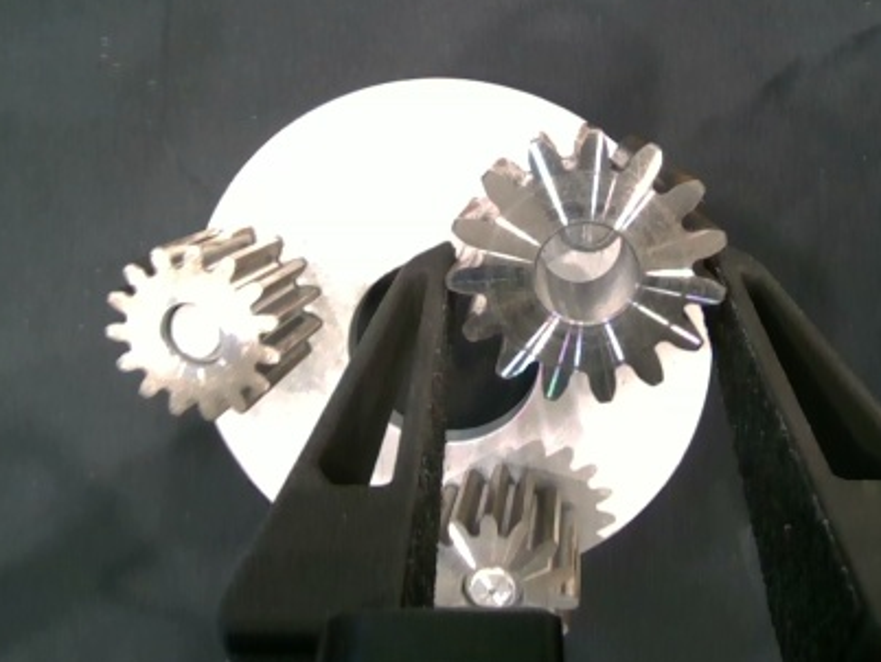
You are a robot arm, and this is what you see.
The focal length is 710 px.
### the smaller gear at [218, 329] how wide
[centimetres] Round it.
approx. 4 cm

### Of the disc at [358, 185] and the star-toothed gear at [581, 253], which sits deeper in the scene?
the disc

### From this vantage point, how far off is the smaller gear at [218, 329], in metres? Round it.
approx. 0.16 m

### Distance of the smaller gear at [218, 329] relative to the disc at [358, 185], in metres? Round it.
approx. 0.05 m

